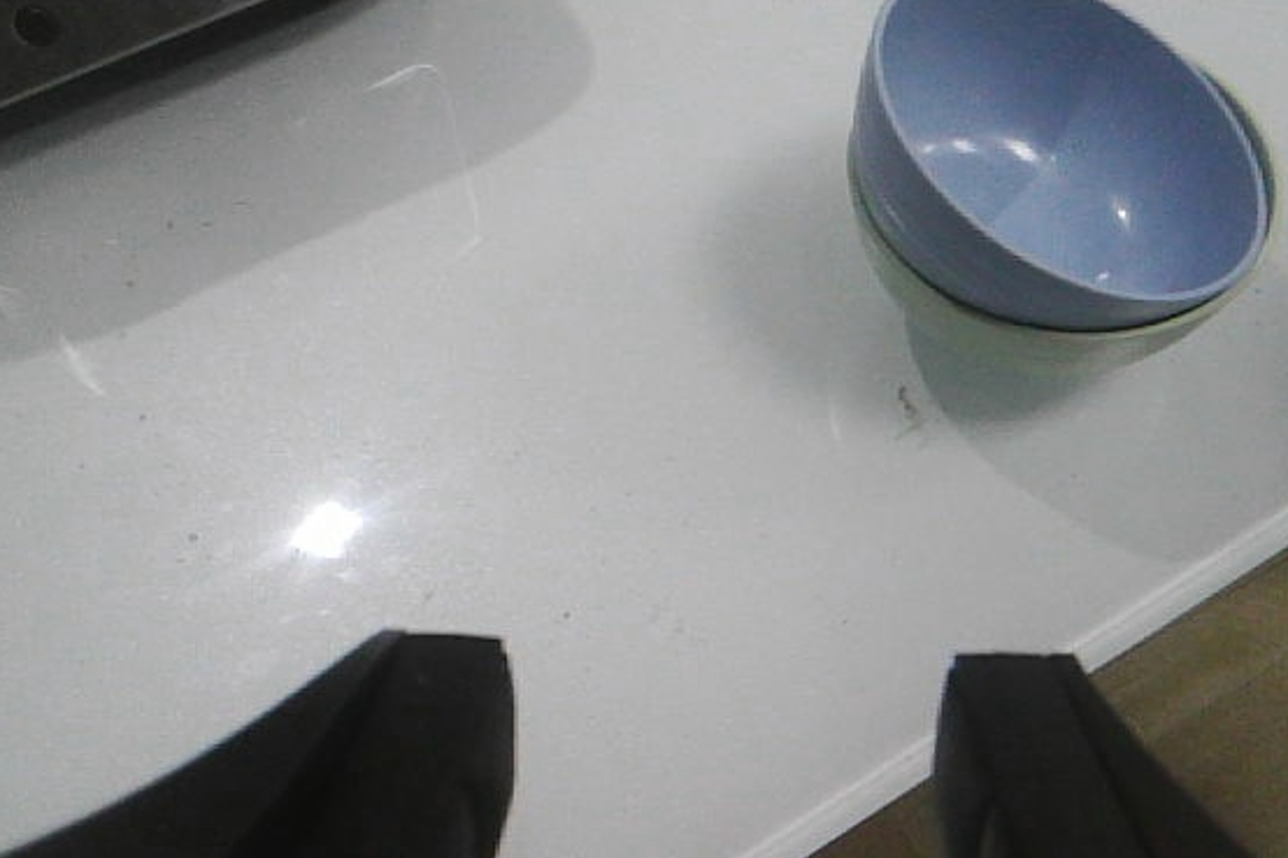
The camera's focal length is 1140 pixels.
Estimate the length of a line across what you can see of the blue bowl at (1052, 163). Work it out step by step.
True size: about 13.1 cm
Opposite edges: (861, 93), (1264, 227)
Size in the image = sqrt((1264 - 861)^2 + (227 - 93)^2) = 425 px
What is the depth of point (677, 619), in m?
0.35
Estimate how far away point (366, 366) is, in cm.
39.6
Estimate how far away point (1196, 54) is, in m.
0.46
